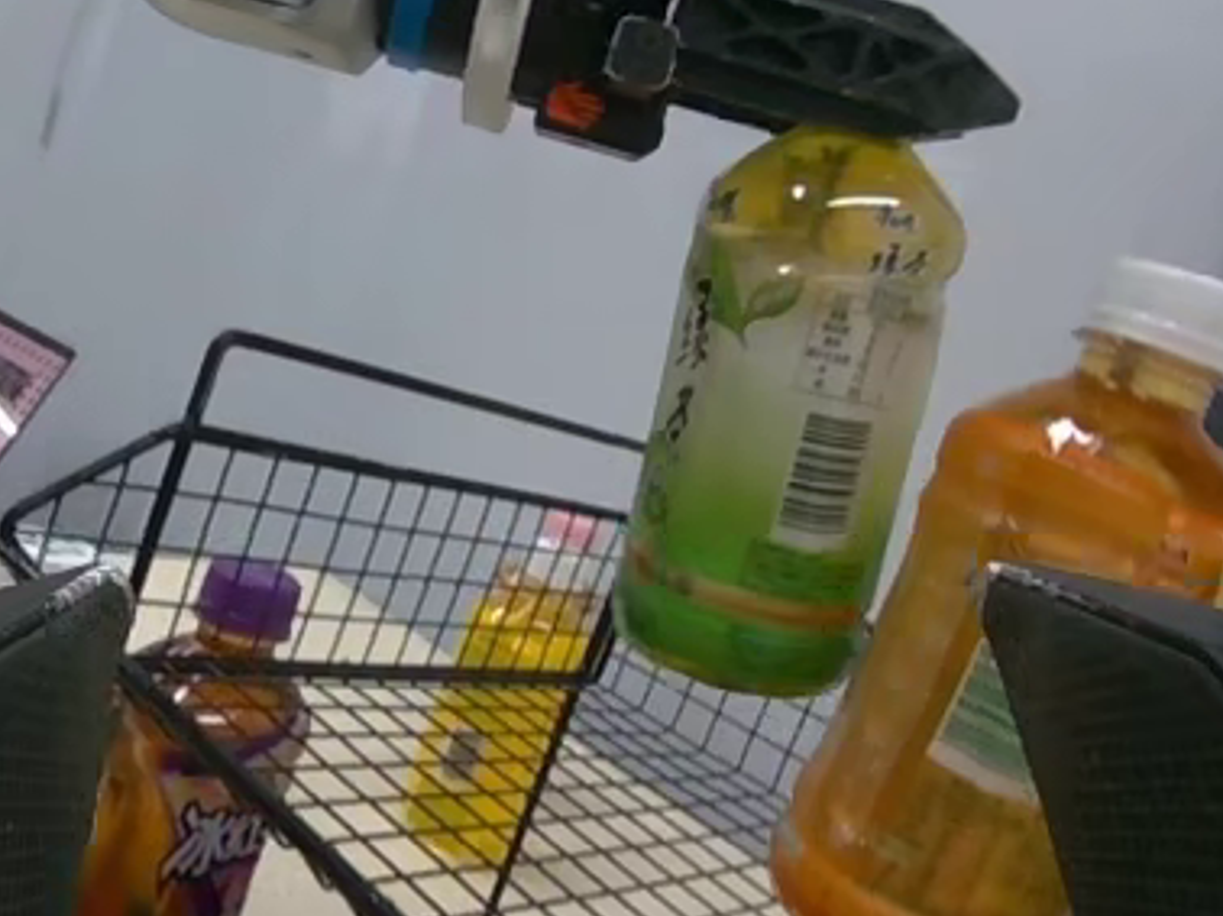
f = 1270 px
- Does the green-capped bottle at 829,237 fit in 4.2 cm of space side to side? True or false?
- False
- What is the length of the green-capped bottle at 829,237 at its widest or tallest, whichever is longer (centimetres)? Round it.
- 12 cm
- Of the green-capped bottle at 829,237 and the white cap at 1195,318, which lies nearer to the camera?
- The white cap
